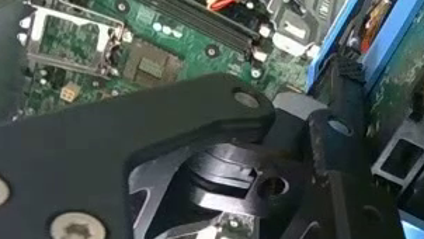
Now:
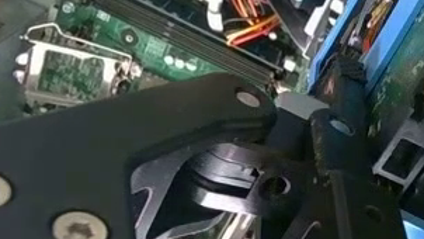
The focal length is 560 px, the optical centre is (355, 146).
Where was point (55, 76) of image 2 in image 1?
[54, 41]
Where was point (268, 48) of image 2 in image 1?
[245, 15]
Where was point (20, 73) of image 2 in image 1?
[23, 36]
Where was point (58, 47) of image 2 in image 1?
[57, 12]
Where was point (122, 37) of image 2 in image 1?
[116, 5]
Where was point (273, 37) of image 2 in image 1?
[250, 6]
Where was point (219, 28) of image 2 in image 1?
out of view
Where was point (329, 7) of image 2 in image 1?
out of view
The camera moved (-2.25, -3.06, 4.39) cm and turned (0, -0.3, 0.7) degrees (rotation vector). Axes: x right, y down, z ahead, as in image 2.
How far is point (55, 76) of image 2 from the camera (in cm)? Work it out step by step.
In image 1: (54, 41)
Lens distortion: small
Without the rotation = (54, 41) rotated by (0, 0.3, -0.7) degrees = (57, 45)
Shift in y = 45 - 76 = -31 px
Pixels from centre = 45 - 146 = -101 px
Depth = (focal length * move down - pixels from centre * move ahead) / shift = (560 * (-3.06) - (-101) * 4.39) / (-31) = (-1713.6 - (-443.39)) / (-31) = -1270.21 / (-31) = 41.0 cm
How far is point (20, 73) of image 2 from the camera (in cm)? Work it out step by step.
In image 1: (23, 36)
Lens distortion: too large to triangulate
Estimated depth ~ 37.2 cm
